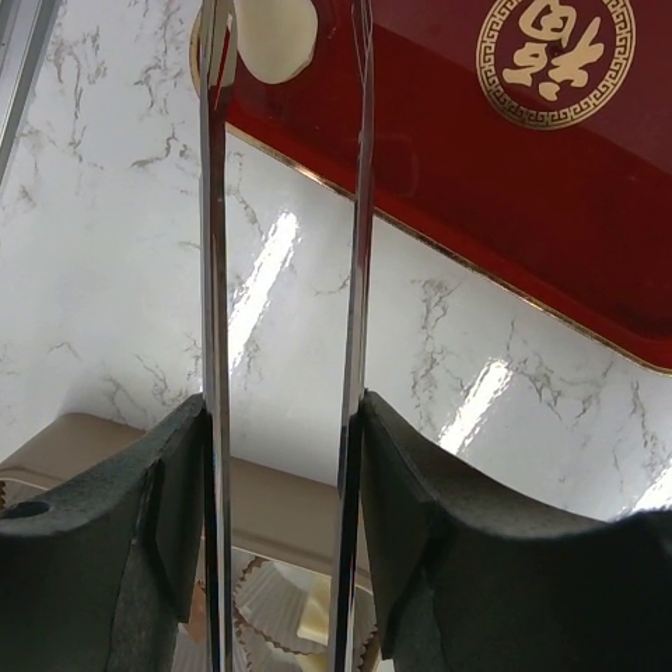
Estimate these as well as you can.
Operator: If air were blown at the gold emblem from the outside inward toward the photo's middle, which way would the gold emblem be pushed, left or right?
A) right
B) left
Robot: B
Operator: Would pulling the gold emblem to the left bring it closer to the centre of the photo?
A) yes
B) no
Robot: A
